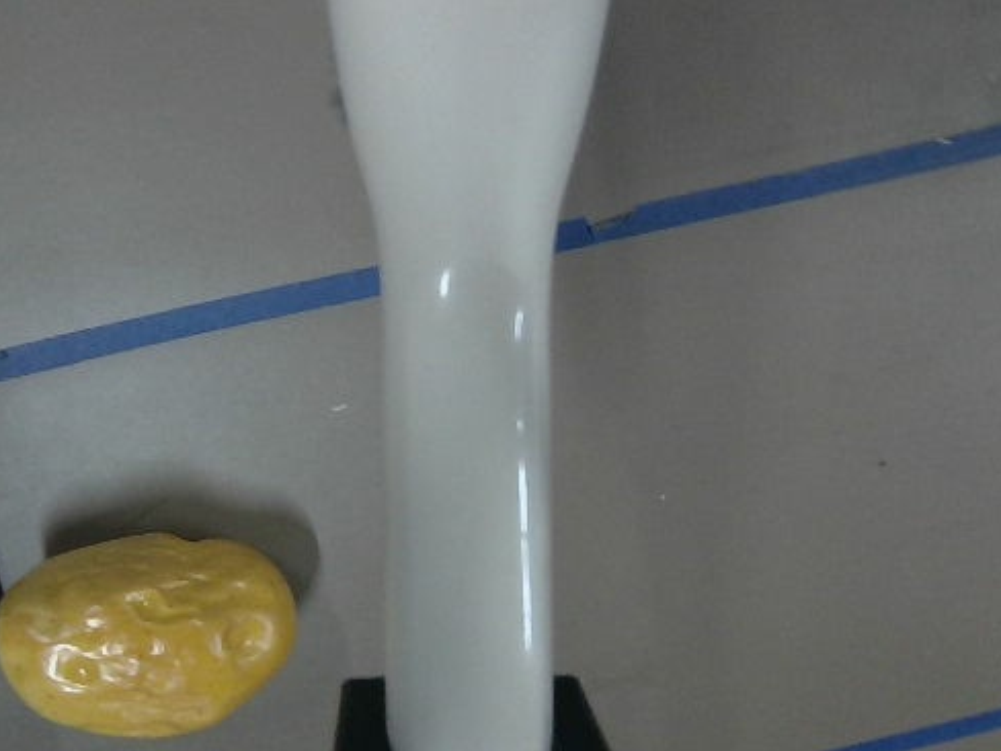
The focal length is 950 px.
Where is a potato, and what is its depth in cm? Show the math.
Pixel: (146, 633)
Edges: (144, 534), (144, 737)
Apparent size = 737 - 534 = 203 px
Actual size ~ 6.3 cm
Distance from the camera = focal length * actual size / apparent size = 950 * 6.3 / 203 = 29.5 cm
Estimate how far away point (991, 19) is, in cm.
30.3
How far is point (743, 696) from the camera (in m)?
0.38
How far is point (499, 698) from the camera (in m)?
0.13
